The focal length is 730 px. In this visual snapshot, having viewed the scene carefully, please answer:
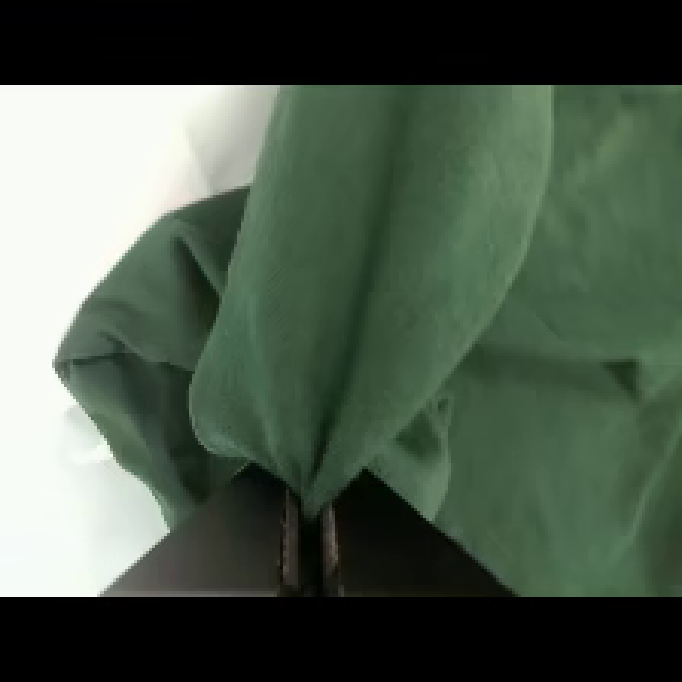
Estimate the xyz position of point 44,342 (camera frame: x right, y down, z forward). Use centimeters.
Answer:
(-8.0, -0.3, 21.4)

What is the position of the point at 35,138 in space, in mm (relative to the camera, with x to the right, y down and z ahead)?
(-76, -57, 195)

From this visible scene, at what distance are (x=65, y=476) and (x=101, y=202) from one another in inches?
3.41

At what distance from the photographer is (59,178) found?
202 mm

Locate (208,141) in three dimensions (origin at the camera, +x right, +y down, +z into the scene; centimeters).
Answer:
(-3.2, -6.3, 21.8)

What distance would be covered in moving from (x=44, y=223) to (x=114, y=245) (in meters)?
0.020

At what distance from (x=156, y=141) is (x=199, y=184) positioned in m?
0.018

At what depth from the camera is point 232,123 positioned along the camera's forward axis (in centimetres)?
22.0

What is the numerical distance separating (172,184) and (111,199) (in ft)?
0.061

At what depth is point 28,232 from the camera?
20.3 centimetres

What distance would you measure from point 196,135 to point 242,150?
0.015 metres

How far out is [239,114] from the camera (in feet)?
0.721

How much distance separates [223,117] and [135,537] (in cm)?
14.1

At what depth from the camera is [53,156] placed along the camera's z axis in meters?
0.199

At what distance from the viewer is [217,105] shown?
0.216m

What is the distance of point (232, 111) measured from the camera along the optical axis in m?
0.218

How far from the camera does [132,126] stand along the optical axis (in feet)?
0.677

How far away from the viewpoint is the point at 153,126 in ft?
0.686
